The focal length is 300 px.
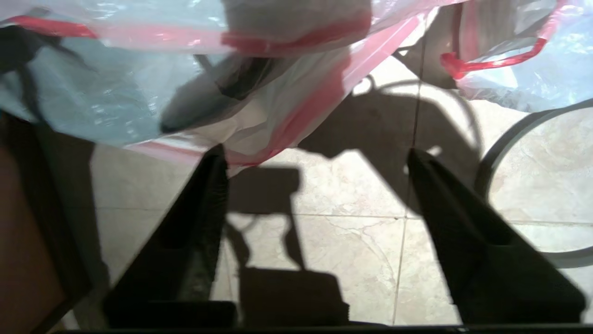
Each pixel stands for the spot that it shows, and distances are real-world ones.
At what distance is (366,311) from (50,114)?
0.549 meters

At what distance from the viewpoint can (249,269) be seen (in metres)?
0.545

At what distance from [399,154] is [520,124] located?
162 mm

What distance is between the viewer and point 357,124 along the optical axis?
42.8 centimetres

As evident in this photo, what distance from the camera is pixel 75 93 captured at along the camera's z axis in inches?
6.19

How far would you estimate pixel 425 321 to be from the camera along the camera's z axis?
1.756 feet

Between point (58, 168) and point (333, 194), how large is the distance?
0.480 meters

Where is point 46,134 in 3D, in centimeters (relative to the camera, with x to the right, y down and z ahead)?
(-42.4, -5.7, 49.9)

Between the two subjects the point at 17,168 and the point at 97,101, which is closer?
the point at 97,101

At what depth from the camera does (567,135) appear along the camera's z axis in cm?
39.7

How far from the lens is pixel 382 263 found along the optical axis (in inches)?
19.85

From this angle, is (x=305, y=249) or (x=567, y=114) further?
(x=305, y=249)

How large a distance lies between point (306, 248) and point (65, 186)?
44.6cm

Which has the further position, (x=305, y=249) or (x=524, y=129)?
(x=305, y=249)

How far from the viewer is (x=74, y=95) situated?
157mm

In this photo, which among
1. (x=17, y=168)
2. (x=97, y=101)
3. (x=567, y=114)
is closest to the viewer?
(x=97, y=101)

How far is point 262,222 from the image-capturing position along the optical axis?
19.97 inches

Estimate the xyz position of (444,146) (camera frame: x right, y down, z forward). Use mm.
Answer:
(209, -31, 423)

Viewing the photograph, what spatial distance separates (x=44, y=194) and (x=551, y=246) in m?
0.847

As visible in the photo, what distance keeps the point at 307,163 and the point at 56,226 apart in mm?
483

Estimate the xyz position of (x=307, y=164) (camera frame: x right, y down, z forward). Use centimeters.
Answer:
(1.5, -0.6, 45.9)

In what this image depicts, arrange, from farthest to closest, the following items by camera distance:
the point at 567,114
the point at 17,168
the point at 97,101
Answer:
the point at 17,168 > the point at 567,114 > the point at 97,101

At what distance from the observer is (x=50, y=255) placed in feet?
1.776
